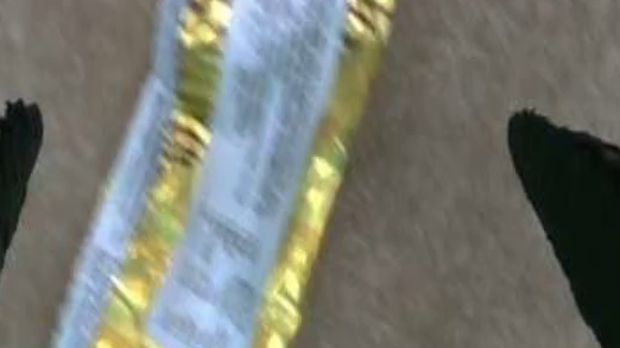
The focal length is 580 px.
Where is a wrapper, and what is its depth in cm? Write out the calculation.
Location: (232, 176)
Opposite edges: (130, 124), (344, 176)
Apparent size = sqrt((344 - 130)^2 + (176 - 124)^2) = 220 px
True size ≈ 7.4 cm
Distance = focal length * true size / apparent size = 580 * 7.4 / 220 = 19.5 cm
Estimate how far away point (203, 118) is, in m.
0.188
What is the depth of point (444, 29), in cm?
20.1
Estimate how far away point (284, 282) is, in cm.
18.6
